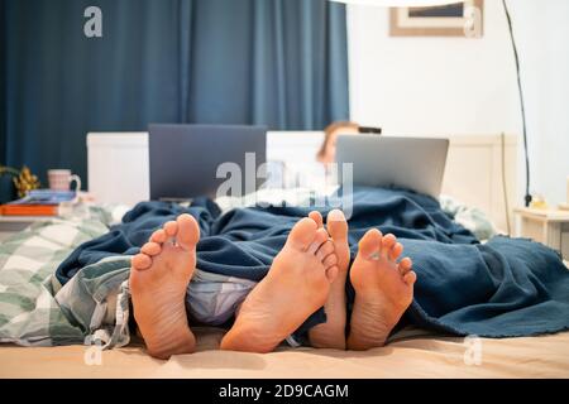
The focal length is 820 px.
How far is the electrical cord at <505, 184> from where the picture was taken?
3.14 m
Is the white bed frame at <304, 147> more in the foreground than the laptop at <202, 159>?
no
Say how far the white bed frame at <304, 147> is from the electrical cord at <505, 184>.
0.80 m
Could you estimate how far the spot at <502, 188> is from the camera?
3.16 m
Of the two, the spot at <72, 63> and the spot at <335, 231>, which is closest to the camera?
the spot at <335, 231>
